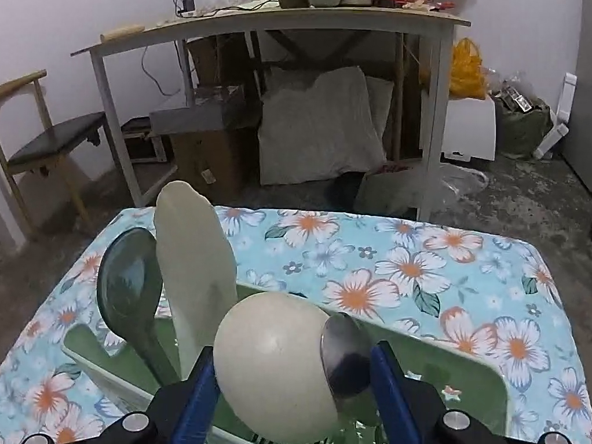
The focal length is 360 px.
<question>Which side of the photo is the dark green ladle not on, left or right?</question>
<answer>right</answer>
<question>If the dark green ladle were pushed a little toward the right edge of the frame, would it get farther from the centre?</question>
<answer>no</answer>
